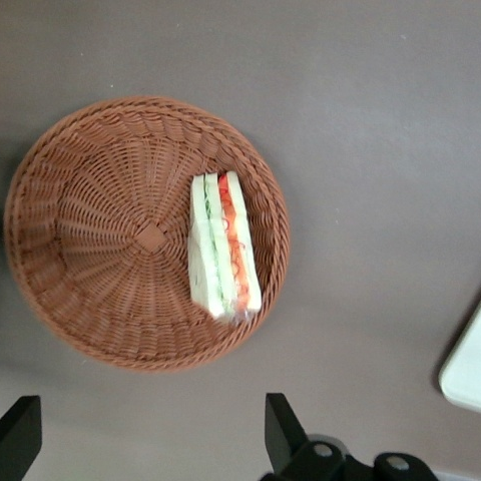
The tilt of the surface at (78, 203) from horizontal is 2°.
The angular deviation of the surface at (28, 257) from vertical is 28°.
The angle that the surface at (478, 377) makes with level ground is 1°.
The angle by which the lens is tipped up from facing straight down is 15°.
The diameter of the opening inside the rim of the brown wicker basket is 10.7 inches.
